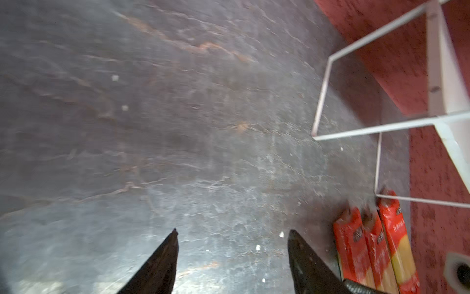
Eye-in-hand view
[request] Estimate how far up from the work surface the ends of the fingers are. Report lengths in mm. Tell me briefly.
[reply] The drop is 109 millimeters.
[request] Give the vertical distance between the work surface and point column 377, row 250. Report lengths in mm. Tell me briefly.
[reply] Its height is 27 millimeters.
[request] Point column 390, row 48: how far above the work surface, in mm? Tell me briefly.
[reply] Its height is 54 millimeters.
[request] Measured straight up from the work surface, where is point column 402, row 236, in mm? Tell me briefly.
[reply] It's 28 millimeters up.
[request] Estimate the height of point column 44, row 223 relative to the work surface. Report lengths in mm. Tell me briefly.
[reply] It's 0 millimeters up.
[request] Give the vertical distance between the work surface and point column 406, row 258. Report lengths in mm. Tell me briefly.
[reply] It's 26 millimeters up.
